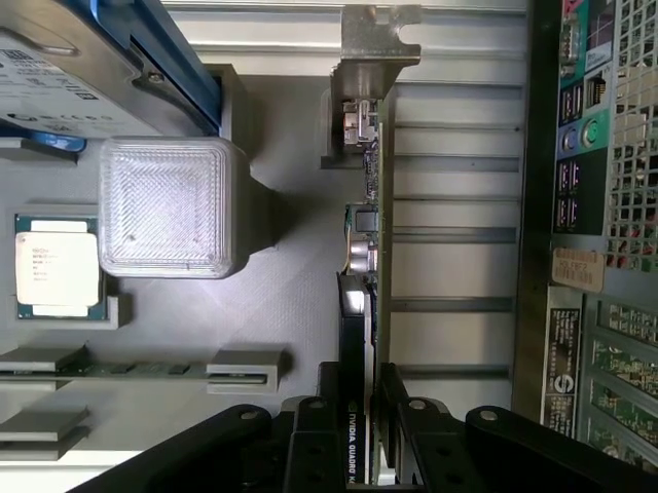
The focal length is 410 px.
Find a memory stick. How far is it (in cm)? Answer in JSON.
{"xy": [104, 366], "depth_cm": 21.5}
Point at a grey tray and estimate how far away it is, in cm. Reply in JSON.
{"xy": [299, 309], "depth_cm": 22.1}
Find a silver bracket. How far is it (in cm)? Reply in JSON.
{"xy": [380, 35], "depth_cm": 11.8}
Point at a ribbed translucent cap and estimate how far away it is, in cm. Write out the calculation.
Position in the image: (166, 205)
Edge pixels: (99, 207), (251, 207)
Apparent size = 251 - 99 = 152 px
Physical size ≈ 3.0 cm
Distance from the camera = focal length * physical size / apparent size = 410 * 3.0 / 152 = 8.1 cm
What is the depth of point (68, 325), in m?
0.207
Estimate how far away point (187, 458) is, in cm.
8.8
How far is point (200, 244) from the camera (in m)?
0.081
